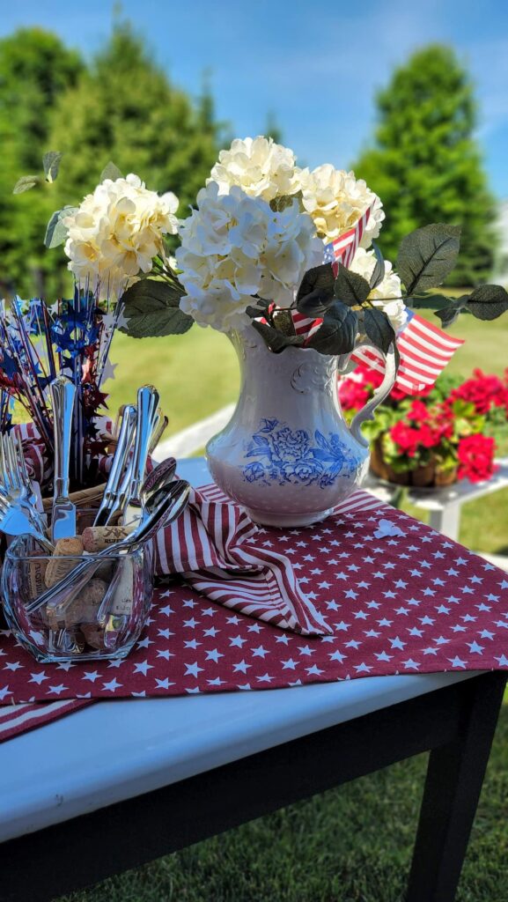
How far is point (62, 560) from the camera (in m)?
0.62
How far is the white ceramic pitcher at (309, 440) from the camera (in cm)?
95.0
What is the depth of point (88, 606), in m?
0.64
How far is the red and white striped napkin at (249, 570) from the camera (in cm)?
83.2
